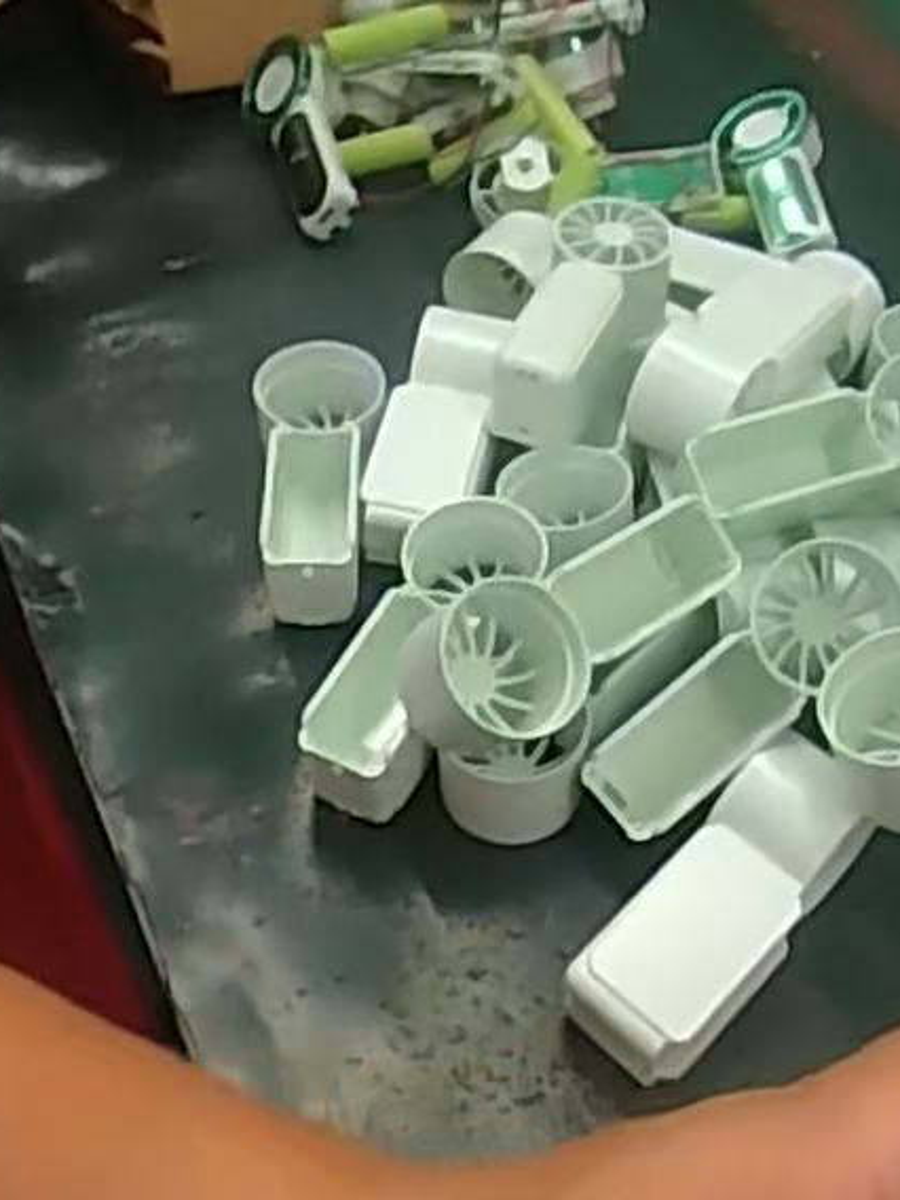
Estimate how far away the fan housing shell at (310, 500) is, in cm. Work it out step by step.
Edge pixels: (319, 339), (319, 626)
True size ≈ 8.7 cm
Apparent size = 626 − 339 = 287 px
Focal length ≈ 1510 px
Distance = focal length × true size / apparent size = 1510 × 8.7 / 287 = 45.8 cm
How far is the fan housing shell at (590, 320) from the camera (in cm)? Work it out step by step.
Edge pixels: (639, 203), (536, 446)
True size ≈ 8.3 cm
Apparent size = √((639 − 536)² + (446 − 203)²) = 264 px
Distance = focal length × true size / apparent size = 1510 × 8.3 / 264 = 47.5 cm
